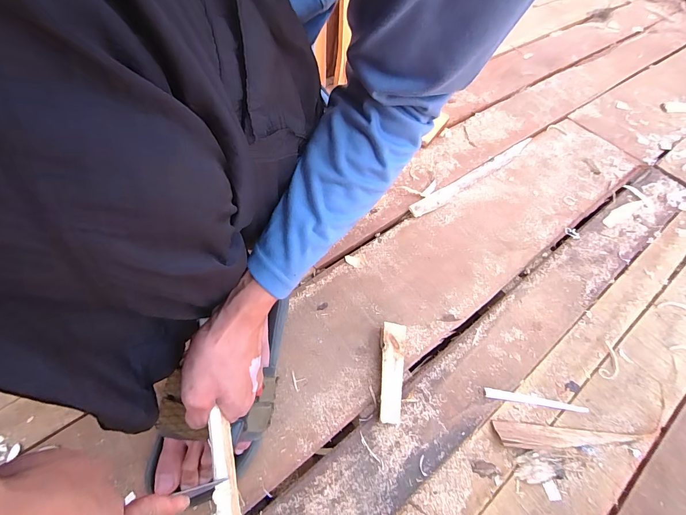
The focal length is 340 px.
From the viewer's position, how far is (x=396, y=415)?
0.384m

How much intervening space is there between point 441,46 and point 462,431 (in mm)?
396

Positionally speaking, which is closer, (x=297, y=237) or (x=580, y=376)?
(x=297, y=237)

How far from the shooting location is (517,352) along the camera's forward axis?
454 mm

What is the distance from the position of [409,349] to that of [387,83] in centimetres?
33.6

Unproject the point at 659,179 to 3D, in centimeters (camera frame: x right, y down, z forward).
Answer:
(63.0, -15.5, 66.9)

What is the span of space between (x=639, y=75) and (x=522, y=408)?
105.3 cm

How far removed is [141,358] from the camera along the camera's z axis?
0.280 metres

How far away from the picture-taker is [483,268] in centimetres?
53.0

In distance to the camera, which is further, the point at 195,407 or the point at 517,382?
the point at 517,382

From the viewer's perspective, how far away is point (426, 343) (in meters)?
0.462

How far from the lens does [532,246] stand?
56.1 cm

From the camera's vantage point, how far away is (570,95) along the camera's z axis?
820mm

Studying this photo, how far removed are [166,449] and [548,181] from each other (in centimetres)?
73.0

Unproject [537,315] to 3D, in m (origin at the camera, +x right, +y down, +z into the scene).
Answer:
(0.282, 0.084, 0.487)

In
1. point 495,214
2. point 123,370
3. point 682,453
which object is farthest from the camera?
point 495,214

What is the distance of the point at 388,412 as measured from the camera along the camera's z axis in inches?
15.12

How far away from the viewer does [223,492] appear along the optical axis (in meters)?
0.282

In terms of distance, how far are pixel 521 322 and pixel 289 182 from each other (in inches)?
15.33

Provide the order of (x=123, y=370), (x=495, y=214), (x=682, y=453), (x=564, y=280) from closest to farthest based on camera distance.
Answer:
1. (x=123, y=370)
2. (x=682, y=453)
3. (x=564, y=280)
4. (x=495, y=214)

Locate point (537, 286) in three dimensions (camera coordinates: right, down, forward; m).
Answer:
(0.297, 0.044, 0.514)

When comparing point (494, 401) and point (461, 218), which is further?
point (461, 218)

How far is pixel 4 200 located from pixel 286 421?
369mm
